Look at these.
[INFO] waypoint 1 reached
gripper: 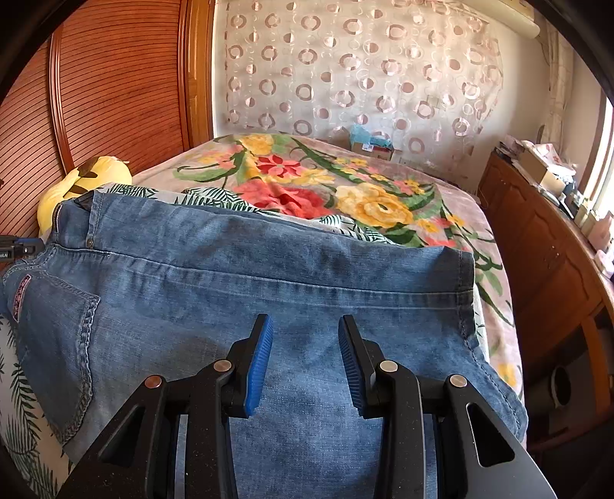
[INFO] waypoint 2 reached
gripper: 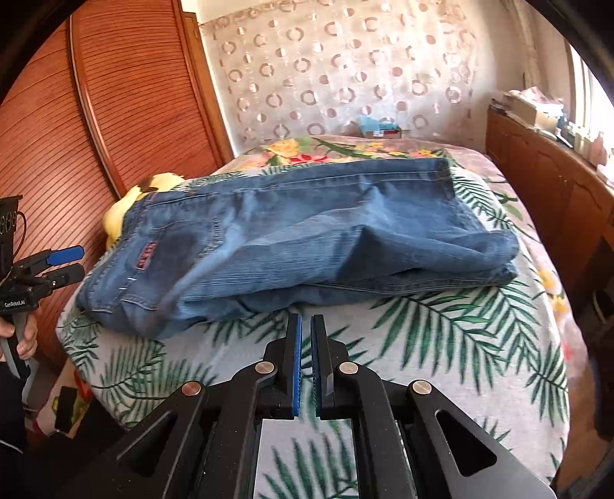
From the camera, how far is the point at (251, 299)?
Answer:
17.3 cm
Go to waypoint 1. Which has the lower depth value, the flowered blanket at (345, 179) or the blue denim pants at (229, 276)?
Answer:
the blue denim pants
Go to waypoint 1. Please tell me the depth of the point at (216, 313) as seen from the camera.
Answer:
16.2 cm
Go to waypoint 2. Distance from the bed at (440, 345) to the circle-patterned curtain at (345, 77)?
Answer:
206.3 cm
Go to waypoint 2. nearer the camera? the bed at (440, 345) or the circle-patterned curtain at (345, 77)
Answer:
the bed
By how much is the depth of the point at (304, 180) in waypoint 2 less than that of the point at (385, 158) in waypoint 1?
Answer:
119.3 cm
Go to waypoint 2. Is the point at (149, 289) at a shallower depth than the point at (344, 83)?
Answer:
yes
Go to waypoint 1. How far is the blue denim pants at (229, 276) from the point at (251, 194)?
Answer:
67.1 cm
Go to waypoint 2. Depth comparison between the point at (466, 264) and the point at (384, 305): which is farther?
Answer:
the point at (384, 305)
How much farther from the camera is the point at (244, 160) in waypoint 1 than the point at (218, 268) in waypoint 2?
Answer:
79.9 cm
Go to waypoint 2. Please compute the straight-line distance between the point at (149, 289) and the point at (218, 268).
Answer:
13.9 cm
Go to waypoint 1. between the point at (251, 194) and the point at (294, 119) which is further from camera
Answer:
the point at (294, 119)
